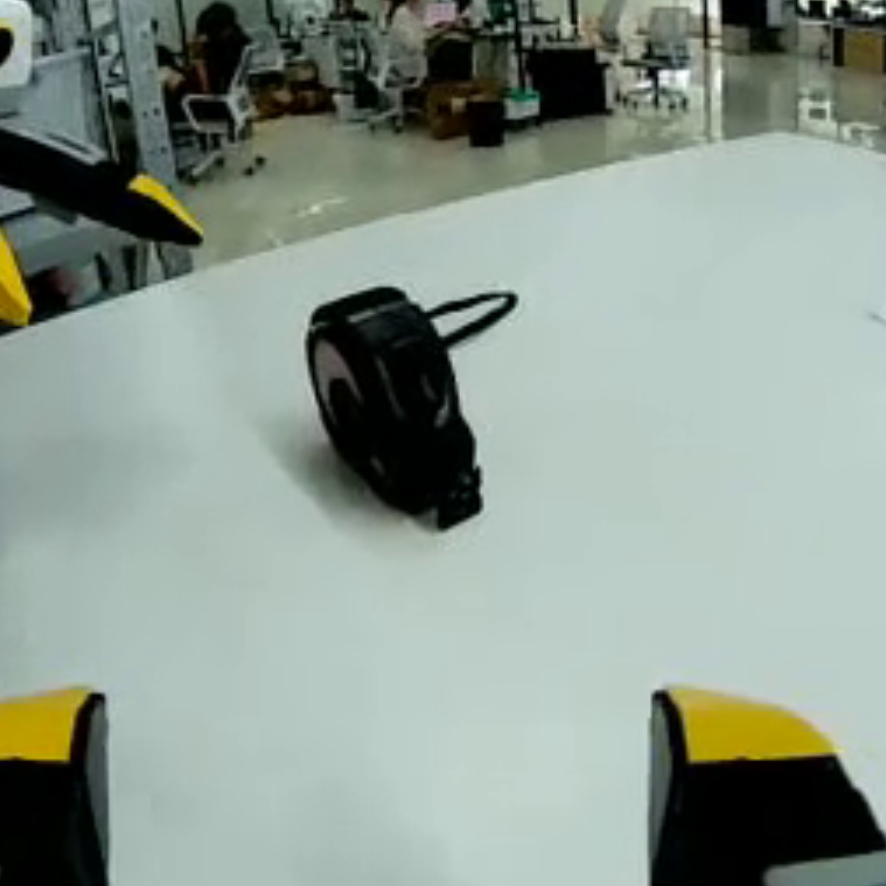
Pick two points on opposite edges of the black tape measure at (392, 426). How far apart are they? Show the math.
Real size ≈ 8.4 cm
Edge pixels: (381, 495), (414, 305)
Size in the image = √((414 - 381)² + (495 - 305)²) = 193 px
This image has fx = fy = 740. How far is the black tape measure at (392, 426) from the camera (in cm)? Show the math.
Distance from the camera = focal length · real size / size in the image = 740 · 8.4 / 193 = 32.2 cm
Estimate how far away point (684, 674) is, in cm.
22.2
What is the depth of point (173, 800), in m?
0.199
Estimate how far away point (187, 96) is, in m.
3.989
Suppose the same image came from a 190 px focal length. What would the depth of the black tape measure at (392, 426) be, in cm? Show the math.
Distance from the camera = focal length · real size / size in the image = 190 · 8.4 / 193 = 8.3 cm
